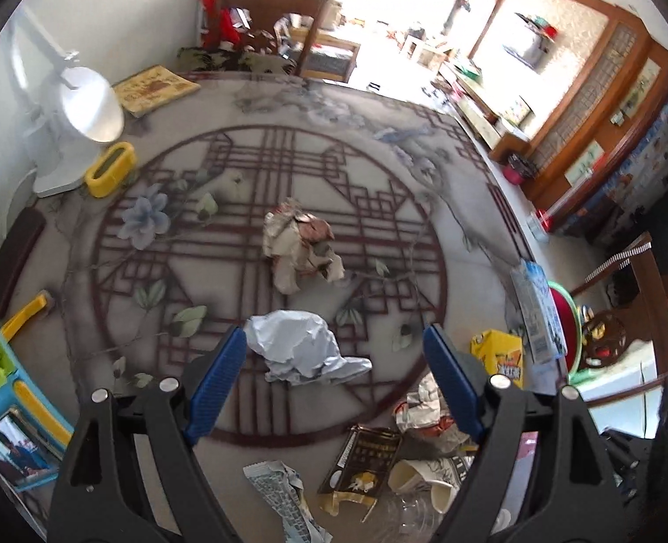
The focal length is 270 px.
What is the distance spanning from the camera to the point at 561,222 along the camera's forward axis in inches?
68.72

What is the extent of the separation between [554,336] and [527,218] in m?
2.176

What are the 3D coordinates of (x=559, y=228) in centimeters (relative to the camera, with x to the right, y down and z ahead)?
(209.2, -35.9, 183.0)

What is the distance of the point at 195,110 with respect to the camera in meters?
0.366

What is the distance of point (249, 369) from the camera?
0.217 m

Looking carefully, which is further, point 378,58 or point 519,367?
point 378,58

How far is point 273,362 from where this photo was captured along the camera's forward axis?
19.1 cm

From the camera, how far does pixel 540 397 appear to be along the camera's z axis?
0.062 meters

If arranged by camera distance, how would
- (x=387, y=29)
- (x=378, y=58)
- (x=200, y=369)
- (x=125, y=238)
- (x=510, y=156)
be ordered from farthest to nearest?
(x=387, y=29)
(x=378, y=58)
(x=510, y=156)
(x=125, y=238)
(x=200, y=369)

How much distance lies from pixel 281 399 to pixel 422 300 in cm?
18.4

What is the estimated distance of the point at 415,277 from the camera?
30.7cm

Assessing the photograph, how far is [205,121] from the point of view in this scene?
1.165ft

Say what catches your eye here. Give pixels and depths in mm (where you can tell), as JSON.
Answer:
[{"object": "blue-white carton", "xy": [536, 306], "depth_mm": 299}, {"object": "patterned table", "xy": [426, 166], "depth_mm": 428}, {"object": "flat grey wrapper", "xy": [285, 504]}, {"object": "yellow box", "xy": [501, 354], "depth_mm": 240}, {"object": "crumpled pale-blue paper", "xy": [303, 350], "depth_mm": 190}, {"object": "yellow book", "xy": [156, 89], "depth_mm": 370}]

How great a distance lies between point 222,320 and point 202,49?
821 millimetres

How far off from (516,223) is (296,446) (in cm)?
51.1

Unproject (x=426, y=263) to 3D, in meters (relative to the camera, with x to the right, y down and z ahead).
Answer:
(0.114, -0.010, 0.322)

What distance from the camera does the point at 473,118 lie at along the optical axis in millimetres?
2331

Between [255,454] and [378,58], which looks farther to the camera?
[378,58]
